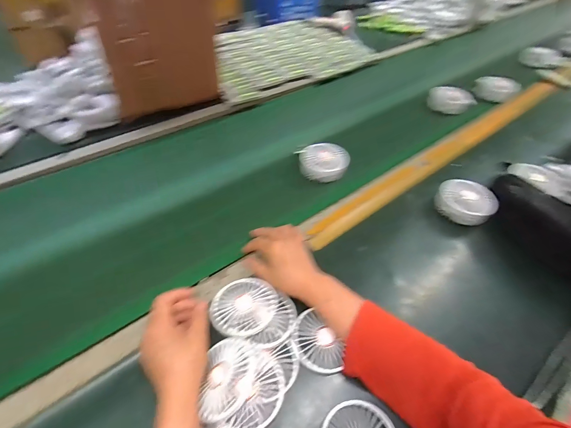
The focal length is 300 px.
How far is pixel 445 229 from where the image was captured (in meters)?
0.556

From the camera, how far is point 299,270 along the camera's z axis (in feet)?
1.415

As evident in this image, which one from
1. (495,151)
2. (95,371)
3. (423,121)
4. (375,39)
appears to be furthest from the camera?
(375,39)

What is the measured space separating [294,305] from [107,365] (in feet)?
0.848

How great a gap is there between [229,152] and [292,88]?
1.074ft

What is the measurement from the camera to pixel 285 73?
2.995 ft

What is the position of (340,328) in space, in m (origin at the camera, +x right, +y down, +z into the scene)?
(0.074, 0.154, 0.399)

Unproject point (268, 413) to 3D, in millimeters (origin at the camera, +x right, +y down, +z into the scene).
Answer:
(-19, 226, 337)

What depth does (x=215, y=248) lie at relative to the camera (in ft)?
1.929

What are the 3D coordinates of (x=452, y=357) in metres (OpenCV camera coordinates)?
(0.193, 0.166, 0.344)

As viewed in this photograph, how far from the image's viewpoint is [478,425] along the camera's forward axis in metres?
0.279

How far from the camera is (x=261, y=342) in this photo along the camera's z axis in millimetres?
397

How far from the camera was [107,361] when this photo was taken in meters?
0.390

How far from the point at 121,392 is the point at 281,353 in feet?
0.646

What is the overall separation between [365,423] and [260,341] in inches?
6.21

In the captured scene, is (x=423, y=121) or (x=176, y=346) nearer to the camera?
(x=176, y=346)

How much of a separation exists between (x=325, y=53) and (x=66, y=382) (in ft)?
3.535

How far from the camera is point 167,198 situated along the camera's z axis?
58.8cm

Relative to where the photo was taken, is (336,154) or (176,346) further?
(336,154)

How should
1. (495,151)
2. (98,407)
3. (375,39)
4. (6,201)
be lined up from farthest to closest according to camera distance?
(375,39) → (495,151) → (6,201) → (98,407)

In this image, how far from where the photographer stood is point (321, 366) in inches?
15.48

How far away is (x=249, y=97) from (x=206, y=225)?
0.427 m
